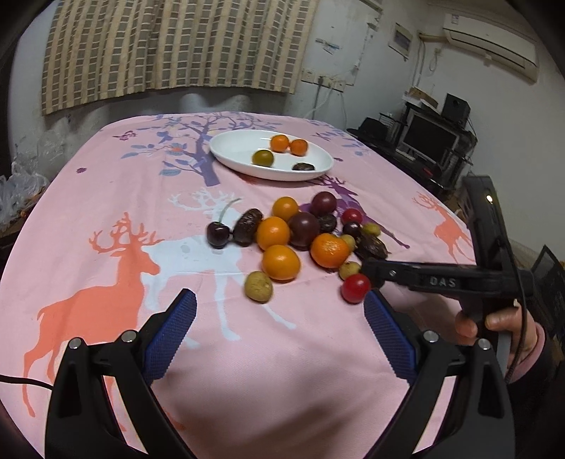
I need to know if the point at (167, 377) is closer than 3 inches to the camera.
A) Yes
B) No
B

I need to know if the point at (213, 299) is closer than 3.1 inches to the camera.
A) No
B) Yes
A

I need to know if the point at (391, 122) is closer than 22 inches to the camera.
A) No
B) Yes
A

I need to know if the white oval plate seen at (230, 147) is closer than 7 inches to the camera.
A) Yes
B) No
B

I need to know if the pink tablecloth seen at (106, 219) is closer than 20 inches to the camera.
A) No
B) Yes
B

